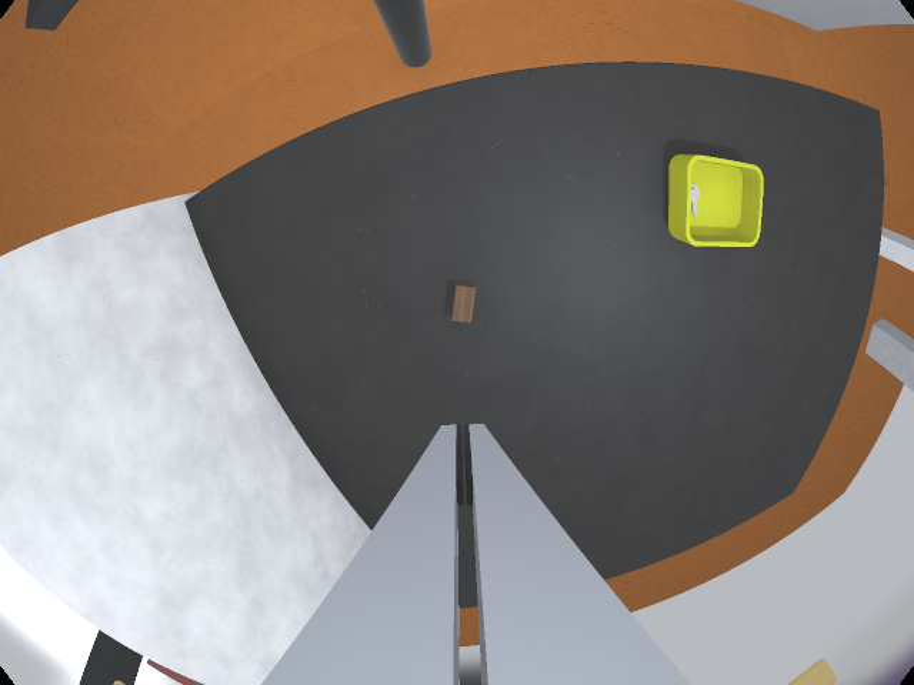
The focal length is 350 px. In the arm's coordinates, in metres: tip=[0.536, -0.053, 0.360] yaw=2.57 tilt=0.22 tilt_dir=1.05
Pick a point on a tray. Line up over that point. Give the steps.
Tray: pixel (716, 203)
Where the gripper would land: (453, 249)
Offset right in the image ≈ 0.338 m
Offset up in the image ≈ 0.071 m
Image right, in the arm's axes = (cos(yaw), sin(yaw)) = (cos(2.57), sin(2.57)) = (-0.841, 0.541)
Image up, in the arm's axes = (-sin(yaw), cos(yaw)) = (-0.541, -0.841)
Move = offset right × image right + offset up × image up = 0.338 × (-0.841, 0.541) + 0.071 × (-0.541, -0.841) = (-0.323, 0.123) m
Target = tip + move = (0.536, -0.053) + (-0.323, 0.123) = (0.213, 0.070) m
Length of the move = √((-0.323)² + 0.123²) = 0.346 m
Lined up to begin with (within 0.02 m)? 0.346 ≥ 0.02, so no
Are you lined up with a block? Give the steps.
Block: pixel (463, 301)
Where the gripper would land: (453, 249)
Offset right in the image ≈ 0.009 m
Offset up in the image ≈ -0.056 m
Image right, in the arm's axes = (cos(yaw), sin(yaw)) = (cos(2.57), sin(2.57)) = (-0.841, 0.541)
Image up, in the arm's axes = (-sin(yaw), cos(yaw)) = (-0.541, -0.841)
Move = offset right × image right + offset up × image up = 0.009 × (-0.841, 0.541) + (-0.056) × (-0.541, -0.841) = (0.023, 0.052) m
Target = tip + move = (0.536, -0.053) + (0.023, 0.052) = (0.559, -0.001) m
Length of the move = √(0.023² + 0.052²) = 0.057 m
Lined up (within 0.02 m)? 0.057 ≥ 0.02, so no
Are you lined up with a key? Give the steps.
Key: pixel (694, 199)
Where the gripper would land: (453, 249)
Offset right in the image ≈ 0.296 m
Offset up in the image ≈ 0.072 m
Image right, in the arm's axes = (cos(yaw), sin(yaw)) = (cos(2.57), sin(2.57)) = (-0.841, 0.541)
Image up, in the arm's axes = (-sin(yaw), cos(yaw)) = (-0.541, -0.841)
Move = offset right × image right + offset up × image up = 0.296 × (-0.841, 0.541) + 0.072 × (-0.541, -0.841) = (-0.288, 0.100) m
Target = tip + move = (0.536, -0.053) + (-0.288, 0.100) = (0.248, 0.047) m
Length of the move = √((-0.288)² + 0.100²) = 0.305 m
Lined up (within 0.02 m)? 0.305 ≥ 0.02, so no
